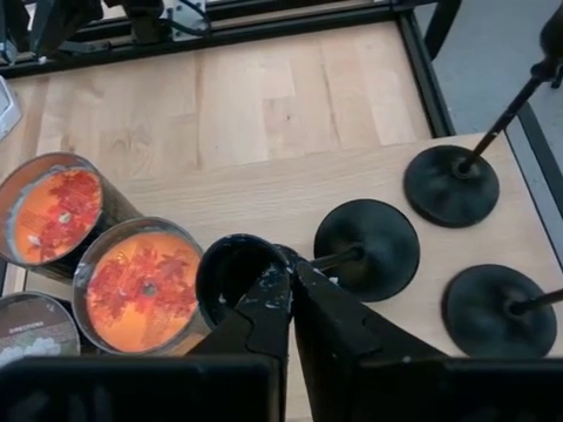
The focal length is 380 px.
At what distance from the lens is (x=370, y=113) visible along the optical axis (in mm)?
512

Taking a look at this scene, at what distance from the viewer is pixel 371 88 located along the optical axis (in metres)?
0.527

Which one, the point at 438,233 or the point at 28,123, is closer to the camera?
the point at 438,233

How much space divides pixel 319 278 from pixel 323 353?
0.023m

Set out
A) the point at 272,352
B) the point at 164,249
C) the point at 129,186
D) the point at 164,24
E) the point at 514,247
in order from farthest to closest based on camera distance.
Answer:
the point at 164,24
the point at 129,186
the point at 514,247
the point at 164,249
the point at 272,352

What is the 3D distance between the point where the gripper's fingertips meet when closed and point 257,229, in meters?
0.192

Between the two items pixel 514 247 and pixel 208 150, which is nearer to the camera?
pixel 514 247

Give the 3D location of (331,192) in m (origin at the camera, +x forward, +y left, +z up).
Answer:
(0.310, -0.039, 0.015)

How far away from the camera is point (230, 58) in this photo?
562 millimetres

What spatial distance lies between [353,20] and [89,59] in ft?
1.317

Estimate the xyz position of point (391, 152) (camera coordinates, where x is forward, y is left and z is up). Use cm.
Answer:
(32.1, -8.9, 4.8)

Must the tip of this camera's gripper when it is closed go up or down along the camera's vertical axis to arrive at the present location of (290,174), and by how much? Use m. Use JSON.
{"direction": "up", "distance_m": 0.050}

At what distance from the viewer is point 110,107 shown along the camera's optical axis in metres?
0.538

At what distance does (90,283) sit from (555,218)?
0.322 metres

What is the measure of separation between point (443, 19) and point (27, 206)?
1.978ft

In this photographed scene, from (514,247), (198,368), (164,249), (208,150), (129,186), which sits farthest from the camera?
(208,150)

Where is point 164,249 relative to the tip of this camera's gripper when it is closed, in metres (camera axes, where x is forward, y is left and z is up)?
(0.111, 0.071, -0.003)

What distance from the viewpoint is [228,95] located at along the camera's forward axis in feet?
1.757

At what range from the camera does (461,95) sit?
1542 mm

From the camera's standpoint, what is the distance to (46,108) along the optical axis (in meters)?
0.544

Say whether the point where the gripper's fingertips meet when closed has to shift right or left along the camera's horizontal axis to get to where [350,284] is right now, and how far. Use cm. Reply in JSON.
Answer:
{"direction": "right", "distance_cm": 4.5}

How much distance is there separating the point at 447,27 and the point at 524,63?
1.259m

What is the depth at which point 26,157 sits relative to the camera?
0.511 meters

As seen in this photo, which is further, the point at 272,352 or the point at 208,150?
the point at 208,150

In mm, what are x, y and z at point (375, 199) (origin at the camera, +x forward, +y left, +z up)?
(306, -73, 9)

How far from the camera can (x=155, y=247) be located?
22.0 centimetres

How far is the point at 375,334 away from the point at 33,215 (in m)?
0.248
